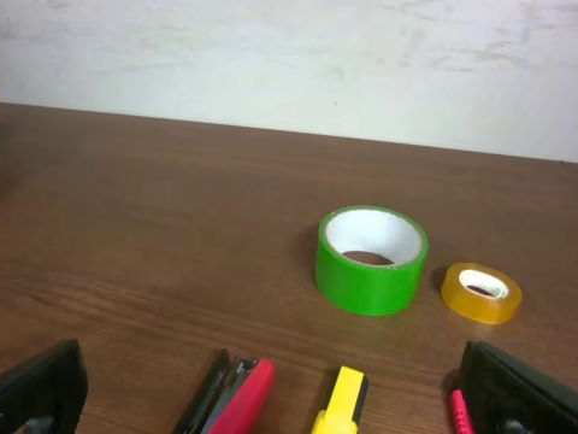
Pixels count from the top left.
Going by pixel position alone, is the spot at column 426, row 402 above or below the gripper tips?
Below.
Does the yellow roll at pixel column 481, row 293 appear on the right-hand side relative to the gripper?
Yes.
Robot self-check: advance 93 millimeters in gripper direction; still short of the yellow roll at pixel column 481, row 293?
Yes.
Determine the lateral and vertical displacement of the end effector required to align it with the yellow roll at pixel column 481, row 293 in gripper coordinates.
Right 162 millimeters, down 114 millimeters.
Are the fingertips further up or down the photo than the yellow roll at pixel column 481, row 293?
Down.
